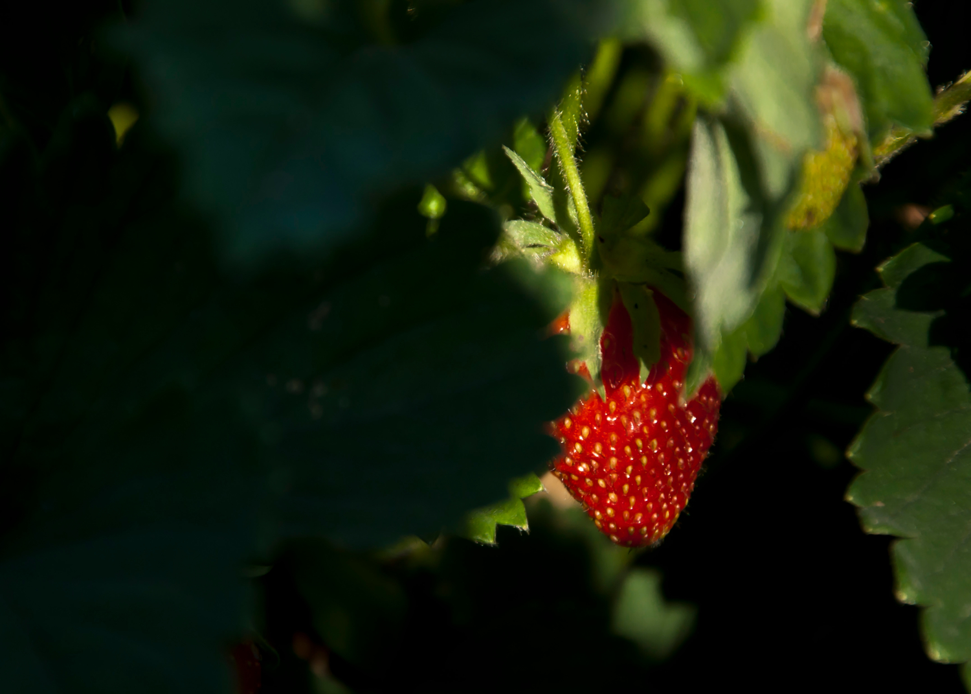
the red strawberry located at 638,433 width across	0.9 in
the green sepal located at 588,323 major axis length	0.6 in
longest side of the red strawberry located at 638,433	1.4 in
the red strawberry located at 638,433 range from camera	7.9 in
